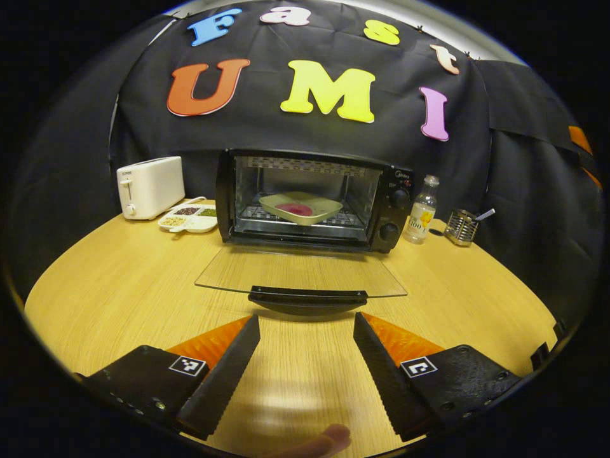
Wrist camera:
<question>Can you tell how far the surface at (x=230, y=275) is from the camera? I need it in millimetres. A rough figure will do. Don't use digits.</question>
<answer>Two hundred seventy-nine millimetres.</answer>
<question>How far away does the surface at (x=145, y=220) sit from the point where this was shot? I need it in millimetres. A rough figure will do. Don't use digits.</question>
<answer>Four hundred ten millimetres.</answer>
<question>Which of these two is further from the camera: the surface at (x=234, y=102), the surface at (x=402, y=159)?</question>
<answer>The surface at (x=402, y=159).</answer>
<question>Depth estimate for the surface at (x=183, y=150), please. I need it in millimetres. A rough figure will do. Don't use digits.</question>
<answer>Five hundred sixty-seven millimetres.</answer>
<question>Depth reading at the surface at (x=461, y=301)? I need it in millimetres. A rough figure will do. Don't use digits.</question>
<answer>Two hundred forty-four millimetres.</answer>
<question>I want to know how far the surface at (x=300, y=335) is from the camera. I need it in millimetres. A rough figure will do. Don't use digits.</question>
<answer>One hundred ninety-three millimetres.</answer>
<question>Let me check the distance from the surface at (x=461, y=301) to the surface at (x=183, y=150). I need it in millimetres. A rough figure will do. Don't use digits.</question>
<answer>Eight hundred eighty-one millimetres.</answer>
